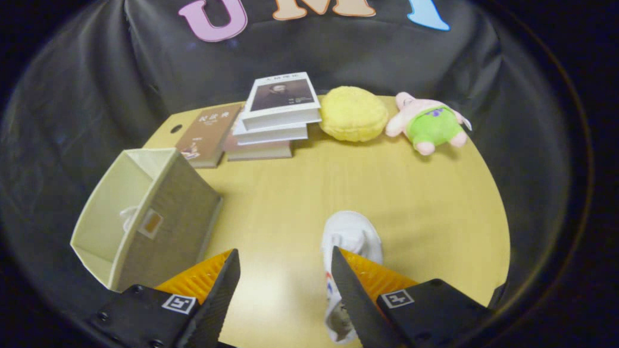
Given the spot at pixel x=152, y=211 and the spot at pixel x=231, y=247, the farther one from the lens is the spot at pixel x=231, y=247.
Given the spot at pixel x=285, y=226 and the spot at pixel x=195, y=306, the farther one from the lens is the spot at pixel x=285, y=226.
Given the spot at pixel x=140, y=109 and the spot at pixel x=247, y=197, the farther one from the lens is the spot at pixel x=140, y=109.
